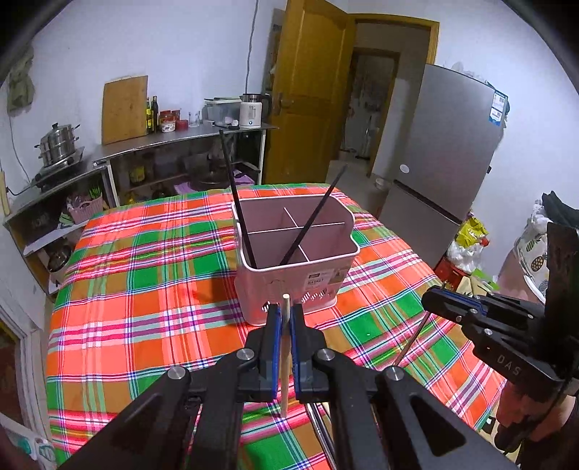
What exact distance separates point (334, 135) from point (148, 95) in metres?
1.696

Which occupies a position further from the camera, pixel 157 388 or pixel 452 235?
pixel 452 235

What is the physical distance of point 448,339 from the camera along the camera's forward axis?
0.965ft

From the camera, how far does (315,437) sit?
186 millimetres

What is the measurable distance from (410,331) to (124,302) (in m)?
0.454

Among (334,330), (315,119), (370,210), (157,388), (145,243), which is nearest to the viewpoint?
(157,388)

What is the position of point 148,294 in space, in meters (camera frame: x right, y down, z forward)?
(-0.214, 0.064, 0.291)

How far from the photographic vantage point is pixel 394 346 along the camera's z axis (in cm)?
28.7

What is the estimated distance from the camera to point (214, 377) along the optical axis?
6.7cm

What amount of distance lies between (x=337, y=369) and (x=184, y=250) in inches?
14.20

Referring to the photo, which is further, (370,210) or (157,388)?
(370,210)

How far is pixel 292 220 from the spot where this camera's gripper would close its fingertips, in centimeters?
17.0

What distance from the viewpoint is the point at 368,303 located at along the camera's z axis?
343 mm

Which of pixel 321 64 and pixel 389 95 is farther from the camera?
pixel 389 95

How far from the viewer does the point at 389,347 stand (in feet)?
0.932

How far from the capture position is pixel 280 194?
603mm

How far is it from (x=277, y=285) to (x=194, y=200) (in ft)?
1.315

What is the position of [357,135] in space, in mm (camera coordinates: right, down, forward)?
(1266, -2098, 3446)

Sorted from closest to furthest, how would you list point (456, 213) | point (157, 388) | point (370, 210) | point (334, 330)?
point (157, 388) → point (334, 330) → point (456, 213) → point (370, 210)

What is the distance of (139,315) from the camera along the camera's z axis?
0.860 ft

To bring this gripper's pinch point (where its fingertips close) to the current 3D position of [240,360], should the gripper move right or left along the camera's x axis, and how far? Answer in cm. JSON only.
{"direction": "left", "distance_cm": 1.8}

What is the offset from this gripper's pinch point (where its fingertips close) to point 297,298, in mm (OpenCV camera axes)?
(14, 27, 162)

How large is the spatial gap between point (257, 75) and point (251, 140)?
24.81 inches

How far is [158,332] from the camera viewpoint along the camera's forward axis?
9.86 inches

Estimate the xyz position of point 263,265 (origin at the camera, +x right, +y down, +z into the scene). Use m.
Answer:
(-0.030, 0.016, 0.282)

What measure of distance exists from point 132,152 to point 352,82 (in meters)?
3.380

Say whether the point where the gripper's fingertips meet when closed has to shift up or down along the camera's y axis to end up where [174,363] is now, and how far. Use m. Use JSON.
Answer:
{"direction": "down", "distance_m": 0.103}
